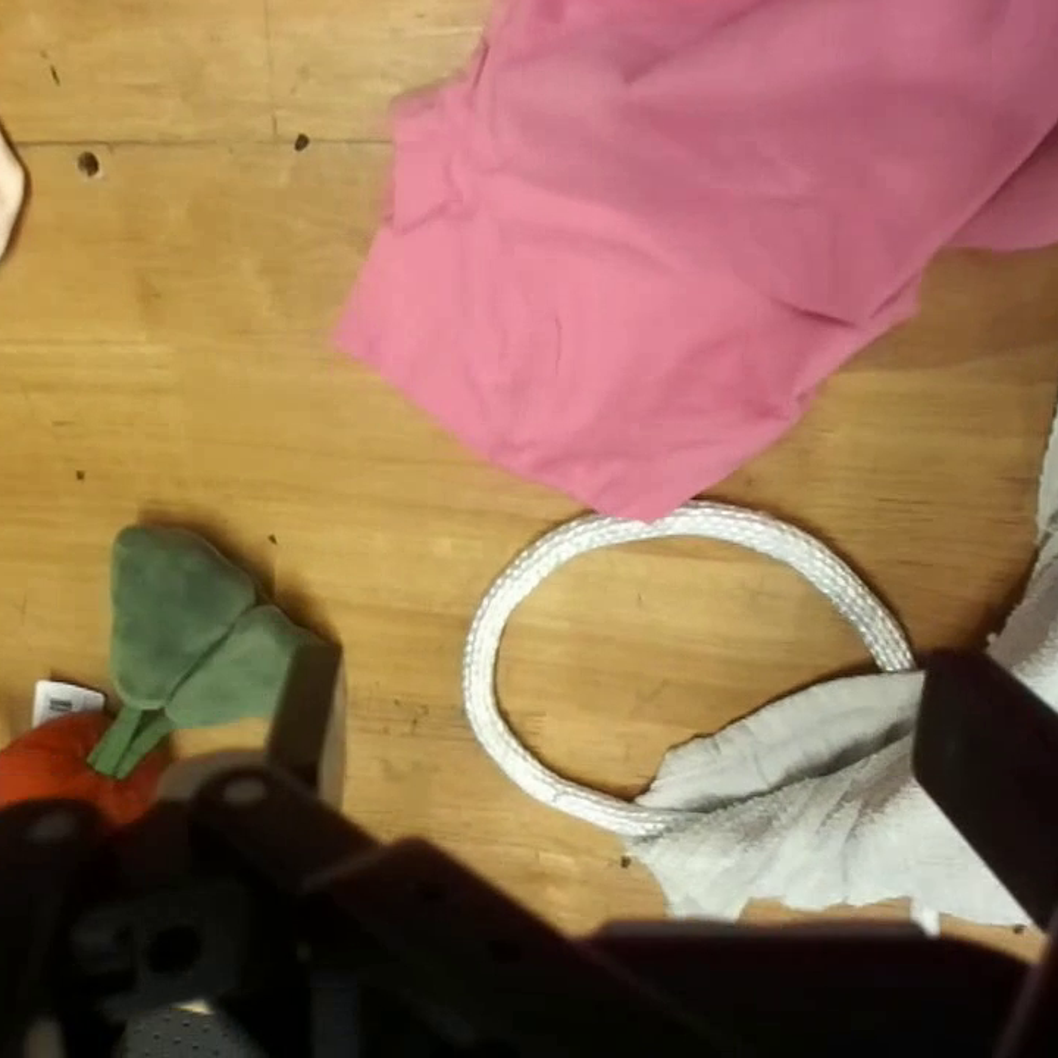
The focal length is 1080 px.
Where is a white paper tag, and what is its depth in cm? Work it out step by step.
Position in the image: (65, 700)
Edge pixels: (33, 703), (105, 703)
Apparent size = 105 - 33 = 72 px
Actual size ≈ 3.7 cm
Distance from the camera = focal length · actual size / apparent size = 1080 · 3.7 / 72 = 55.5 cm
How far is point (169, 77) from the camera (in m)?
0.401
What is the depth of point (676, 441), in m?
0.378
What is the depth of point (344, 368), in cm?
42.9
